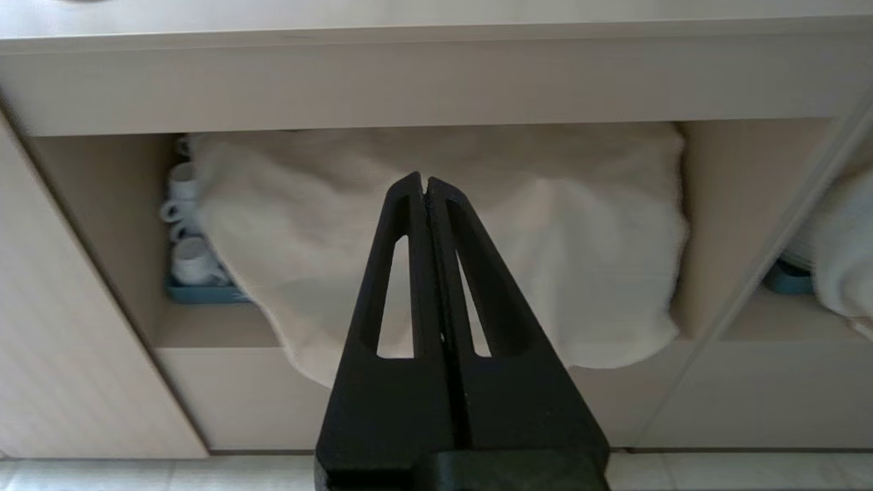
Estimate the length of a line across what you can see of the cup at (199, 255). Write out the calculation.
Real size ≈ 7.5 cm
Opposite edges: (199, 237), (199, 285)
Apparent size = 285 − 237 = 48 px
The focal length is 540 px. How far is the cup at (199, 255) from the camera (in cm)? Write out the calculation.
Depth = focal length × real size / apparent size = 540 × 7.5 / 48 = 84.4 cm
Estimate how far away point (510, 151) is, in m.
0.790
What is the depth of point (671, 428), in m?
0.983
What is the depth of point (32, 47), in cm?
47.4
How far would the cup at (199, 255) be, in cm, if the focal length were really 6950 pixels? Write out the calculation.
Depth = focal length × real size / apparent size = 6950 × 7.5 / 48 = 1085.9 cm
